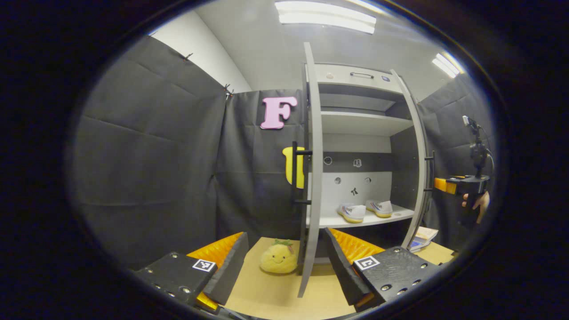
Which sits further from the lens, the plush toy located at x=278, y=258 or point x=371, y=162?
point x=371, y=162
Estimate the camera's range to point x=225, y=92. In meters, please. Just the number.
1.214
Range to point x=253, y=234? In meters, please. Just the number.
1.096
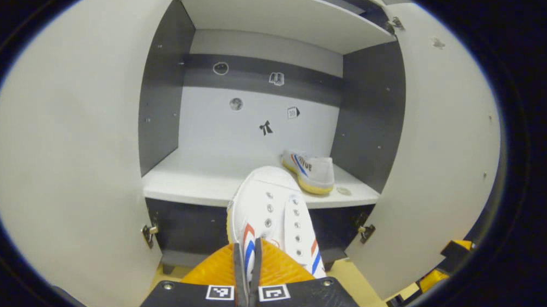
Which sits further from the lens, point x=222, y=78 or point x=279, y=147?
point x=279, y=147
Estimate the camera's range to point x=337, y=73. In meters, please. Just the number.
0.320
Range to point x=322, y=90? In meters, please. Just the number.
0.324
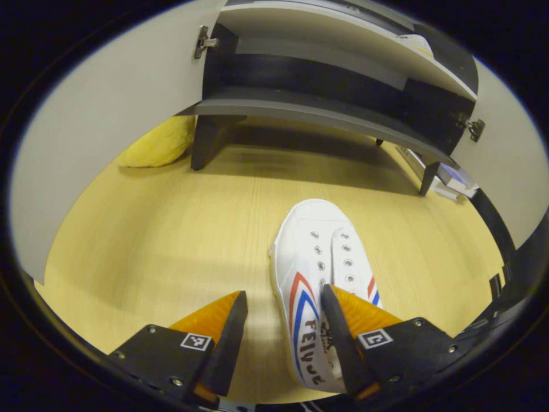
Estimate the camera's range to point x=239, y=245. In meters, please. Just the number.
0.191
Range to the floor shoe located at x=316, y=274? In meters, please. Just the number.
0.142
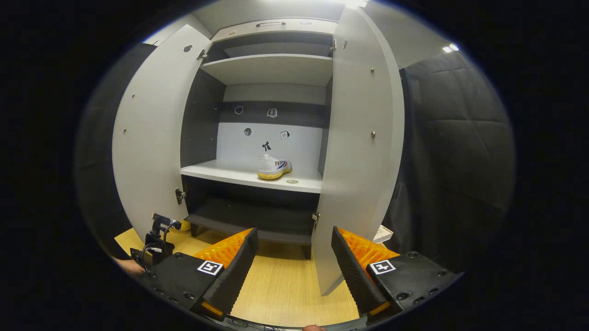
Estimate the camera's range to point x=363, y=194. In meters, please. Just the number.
0.161
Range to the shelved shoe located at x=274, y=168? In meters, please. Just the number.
0.430
